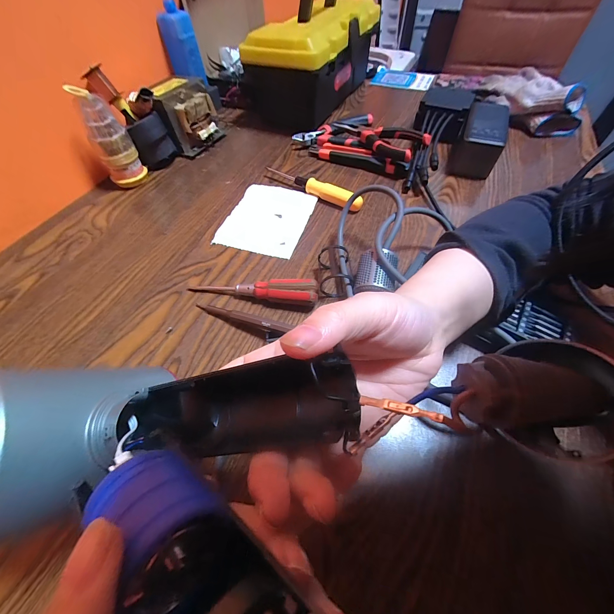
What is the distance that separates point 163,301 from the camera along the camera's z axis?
0.950 ft

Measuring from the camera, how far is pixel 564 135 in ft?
1.413

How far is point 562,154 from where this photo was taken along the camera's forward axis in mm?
412

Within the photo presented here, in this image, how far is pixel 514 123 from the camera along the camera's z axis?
1.485ft

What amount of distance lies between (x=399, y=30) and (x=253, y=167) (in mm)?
971

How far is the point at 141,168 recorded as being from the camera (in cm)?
40.8

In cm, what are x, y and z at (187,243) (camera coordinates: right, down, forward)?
(-14.9, -7.9, 33.8)

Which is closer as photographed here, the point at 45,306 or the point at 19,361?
the point at 19,361

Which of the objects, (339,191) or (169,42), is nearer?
(339,191)

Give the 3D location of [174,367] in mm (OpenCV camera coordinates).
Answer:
(-120, 55, 247)

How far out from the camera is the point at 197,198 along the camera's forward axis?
388 millimetres

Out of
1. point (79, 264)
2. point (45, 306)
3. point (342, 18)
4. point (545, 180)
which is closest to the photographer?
point (45, 306)

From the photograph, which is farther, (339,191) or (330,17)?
(330,17)

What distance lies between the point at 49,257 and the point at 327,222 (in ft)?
1.137

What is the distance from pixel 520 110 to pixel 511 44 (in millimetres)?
600

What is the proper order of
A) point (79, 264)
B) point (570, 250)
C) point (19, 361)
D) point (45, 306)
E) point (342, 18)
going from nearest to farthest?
point (570, 250), point (19, 361), point (45, 306), point (79, 264), point (342, 18)

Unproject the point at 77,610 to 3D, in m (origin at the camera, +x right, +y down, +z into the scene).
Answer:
(-0.046, 0.061, 0.054)

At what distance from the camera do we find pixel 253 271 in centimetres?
31.0

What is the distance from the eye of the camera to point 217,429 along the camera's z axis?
0.419 feet

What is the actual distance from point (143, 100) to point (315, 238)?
0.315 m

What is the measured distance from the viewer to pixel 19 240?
1.134 feet

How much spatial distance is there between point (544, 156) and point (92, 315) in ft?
2.128

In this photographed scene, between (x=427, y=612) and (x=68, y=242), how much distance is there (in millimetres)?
491
